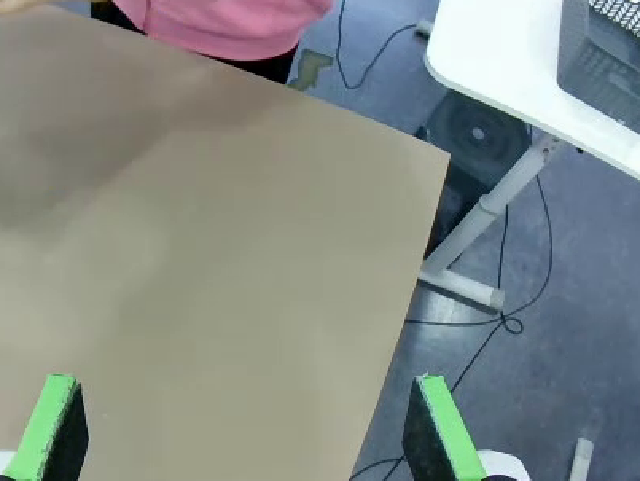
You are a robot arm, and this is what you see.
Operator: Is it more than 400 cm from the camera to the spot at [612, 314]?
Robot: no
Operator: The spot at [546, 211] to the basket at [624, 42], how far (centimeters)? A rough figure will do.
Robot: 94 cm
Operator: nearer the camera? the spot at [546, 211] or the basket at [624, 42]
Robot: the basket at [624, 42]
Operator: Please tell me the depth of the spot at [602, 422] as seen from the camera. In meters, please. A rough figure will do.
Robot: 1.63 m
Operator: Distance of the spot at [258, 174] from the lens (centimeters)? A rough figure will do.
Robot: 73 cm
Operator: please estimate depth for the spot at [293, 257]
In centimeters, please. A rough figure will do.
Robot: 70 cm
